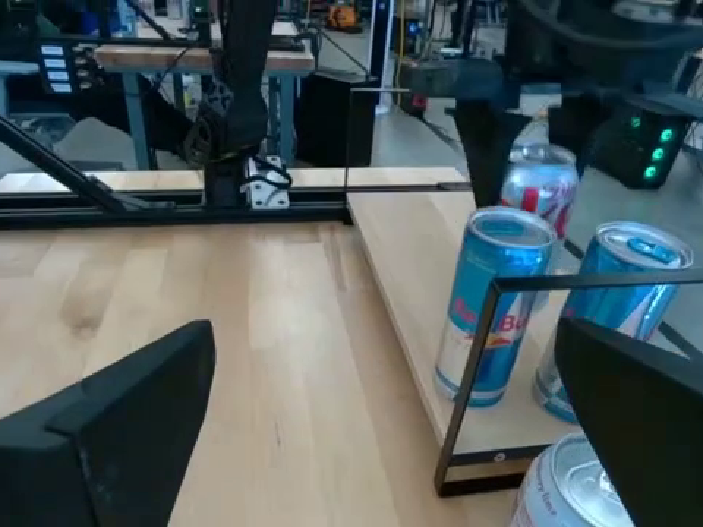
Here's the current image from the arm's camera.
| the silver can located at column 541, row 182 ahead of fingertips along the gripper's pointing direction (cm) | 21.8 |
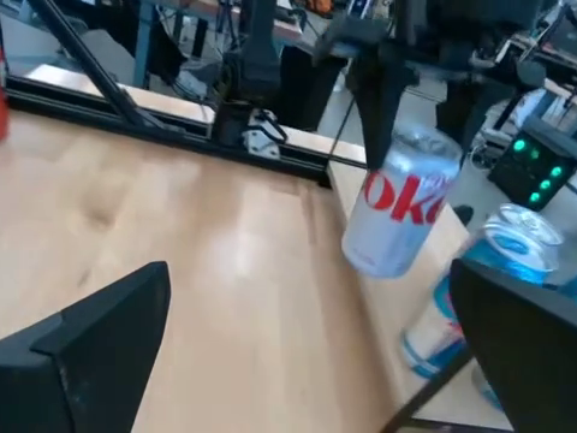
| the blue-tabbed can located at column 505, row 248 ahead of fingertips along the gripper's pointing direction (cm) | 14.7 |
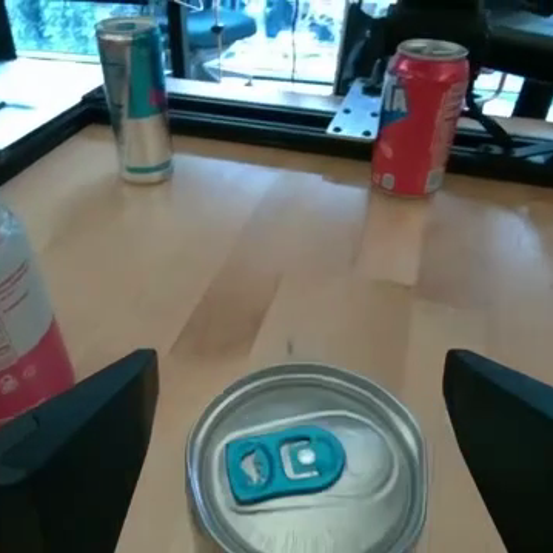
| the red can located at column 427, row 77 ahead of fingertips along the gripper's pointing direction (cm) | 31.4 |
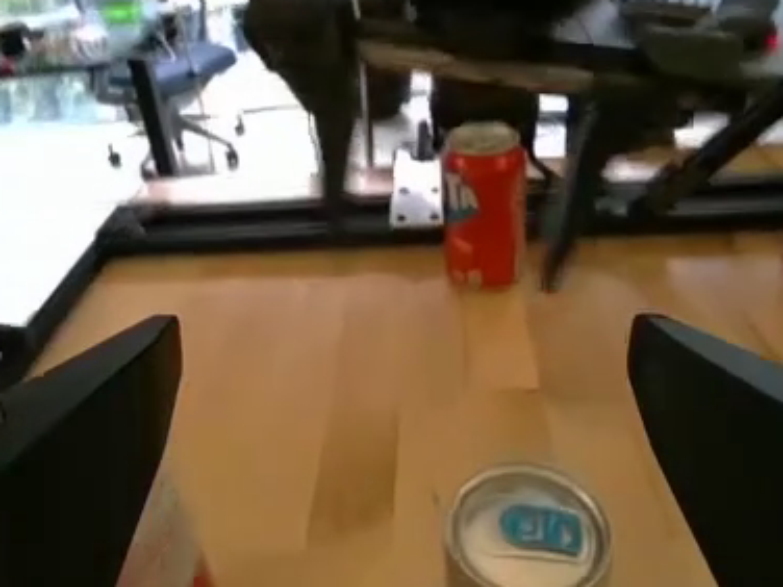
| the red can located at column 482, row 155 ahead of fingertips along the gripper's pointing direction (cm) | 38.0 |
